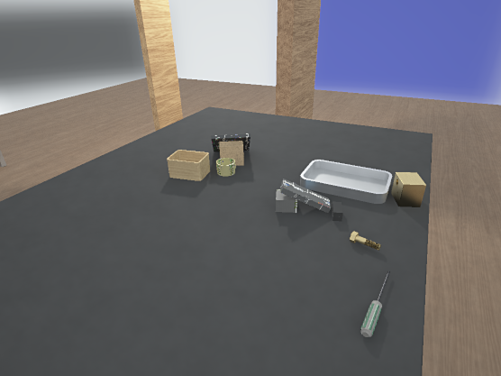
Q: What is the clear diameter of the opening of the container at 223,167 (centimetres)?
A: 4.8
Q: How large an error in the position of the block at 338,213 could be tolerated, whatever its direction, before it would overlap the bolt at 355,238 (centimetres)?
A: 5.7
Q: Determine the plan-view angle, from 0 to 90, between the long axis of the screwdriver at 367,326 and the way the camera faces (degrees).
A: 33
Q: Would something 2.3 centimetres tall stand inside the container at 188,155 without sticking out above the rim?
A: yep
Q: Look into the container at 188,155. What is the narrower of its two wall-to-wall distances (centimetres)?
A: 6.4
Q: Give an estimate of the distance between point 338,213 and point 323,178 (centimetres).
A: 18.9
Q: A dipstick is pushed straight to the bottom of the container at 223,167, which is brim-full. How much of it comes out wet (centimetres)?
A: 2.6
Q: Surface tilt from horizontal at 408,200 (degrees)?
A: 90
